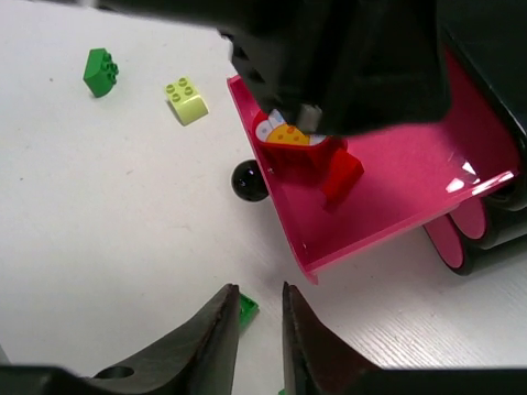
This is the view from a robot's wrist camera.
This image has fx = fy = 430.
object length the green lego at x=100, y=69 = 5 centimeters
